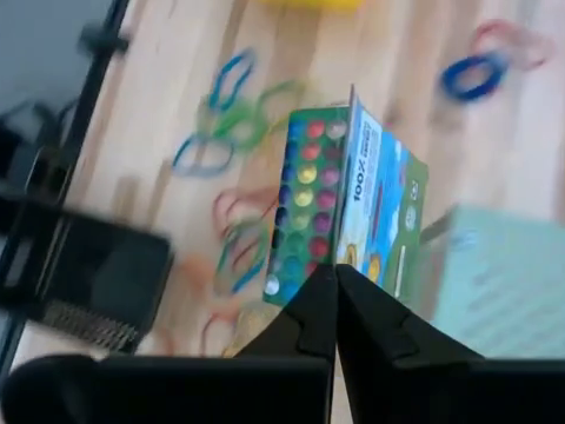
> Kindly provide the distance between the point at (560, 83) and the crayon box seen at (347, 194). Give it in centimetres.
38.3
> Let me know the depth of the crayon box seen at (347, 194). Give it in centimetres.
12.6
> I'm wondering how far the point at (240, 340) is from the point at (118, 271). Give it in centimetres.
14.6
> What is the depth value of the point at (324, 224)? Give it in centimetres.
12.3
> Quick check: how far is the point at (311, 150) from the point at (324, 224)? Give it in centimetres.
2.6
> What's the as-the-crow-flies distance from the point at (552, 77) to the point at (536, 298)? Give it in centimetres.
27.7
